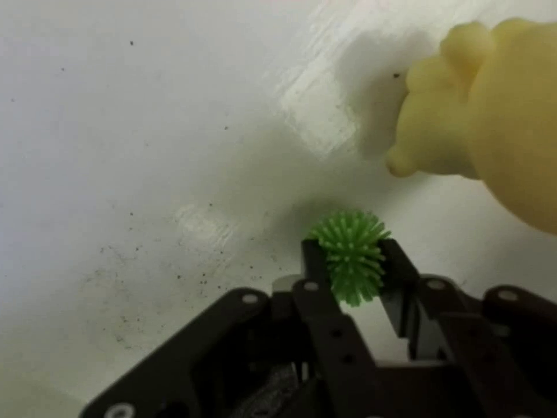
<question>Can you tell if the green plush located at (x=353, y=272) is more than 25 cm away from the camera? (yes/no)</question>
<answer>no</answer>
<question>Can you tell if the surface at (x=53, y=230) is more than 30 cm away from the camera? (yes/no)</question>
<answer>no</answer>
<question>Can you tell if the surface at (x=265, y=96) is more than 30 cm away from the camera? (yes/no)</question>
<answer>no</answer>
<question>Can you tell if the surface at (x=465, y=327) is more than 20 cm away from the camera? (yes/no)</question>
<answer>no</answer>
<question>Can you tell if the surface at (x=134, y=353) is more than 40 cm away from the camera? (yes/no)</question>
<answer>no</answer>
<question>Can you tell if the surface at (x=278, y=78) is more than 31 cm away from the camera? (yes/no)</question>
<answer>no</answer>
